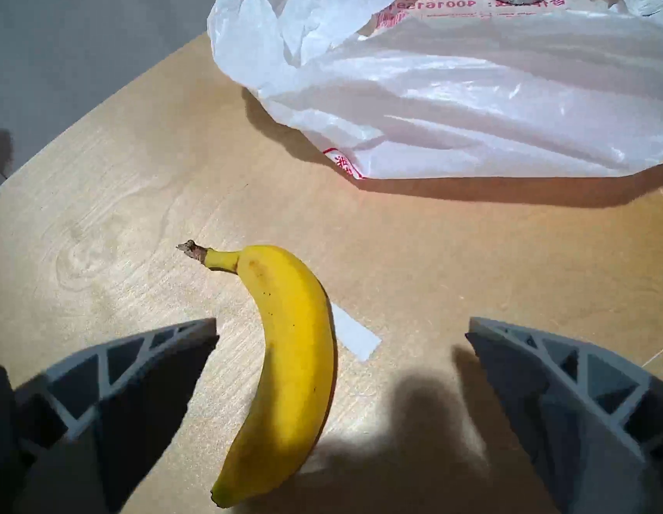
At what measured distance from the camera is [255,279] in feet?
0.65

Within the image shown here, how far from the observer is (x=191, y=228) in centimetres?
25.8

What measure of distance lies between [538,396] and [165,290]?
219 mm

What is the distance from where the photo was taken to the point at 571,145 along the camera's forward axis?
0.549ft

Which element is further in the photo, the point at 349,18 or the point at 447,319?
the point at 349,18

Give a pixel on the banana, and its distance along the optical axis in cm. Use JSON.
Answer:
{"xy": [287, 365], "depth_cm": 17.0}

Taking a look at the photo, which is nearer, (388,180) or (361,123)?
(361,123)

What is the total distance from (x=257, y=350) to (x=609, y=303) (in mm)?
186

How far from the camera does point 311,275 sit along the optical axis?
201mm

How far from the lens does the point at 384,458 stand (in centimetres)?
17.0

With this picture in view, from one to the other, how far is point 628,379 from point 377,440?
0.13 meters

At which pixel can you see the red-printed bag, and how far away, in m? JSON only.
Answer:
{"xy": [504, 95], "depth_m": 0.168}

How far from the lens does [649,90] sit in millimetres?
146

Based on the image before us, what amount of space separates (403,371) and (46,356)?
22.7 cm

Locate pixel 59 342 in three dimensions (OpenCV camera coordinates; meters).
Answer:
(-0.179, 0.058, 0.236)

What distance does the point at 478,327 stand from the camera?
106 millimetres

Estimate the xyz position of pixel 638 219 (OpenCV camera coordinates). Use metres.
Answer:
(0.178, -0.019, 0.193)

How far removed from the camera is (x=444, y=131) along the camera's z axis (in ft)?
0.62

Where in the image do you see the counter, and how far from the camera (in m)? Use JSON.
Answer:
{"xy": [531, 293], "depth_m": 0.189}

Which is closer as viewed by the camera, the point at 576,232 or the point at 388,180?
the point at 576,232
